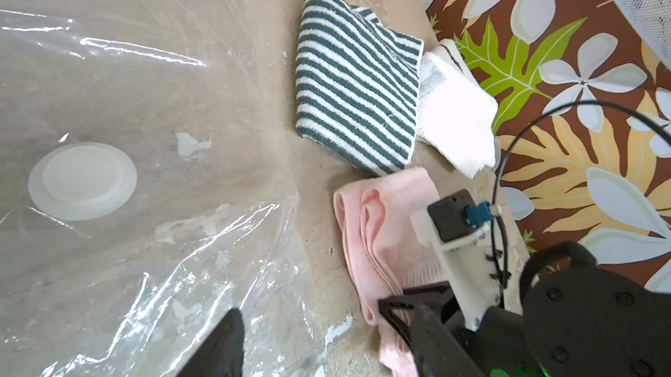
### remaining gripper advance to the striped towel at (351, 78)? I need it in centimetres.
32.1

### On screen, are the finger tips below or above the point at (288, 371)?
above

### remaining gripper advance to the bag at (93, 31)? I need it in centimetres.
20.5

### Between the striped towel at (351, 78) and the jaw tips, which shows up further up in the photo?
the striped towel at (351, 78)

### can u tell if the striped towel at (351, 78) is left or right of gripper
right

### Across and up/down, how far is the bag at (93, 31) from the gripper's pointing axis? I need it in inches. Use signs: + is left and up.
+7.9, +2.4

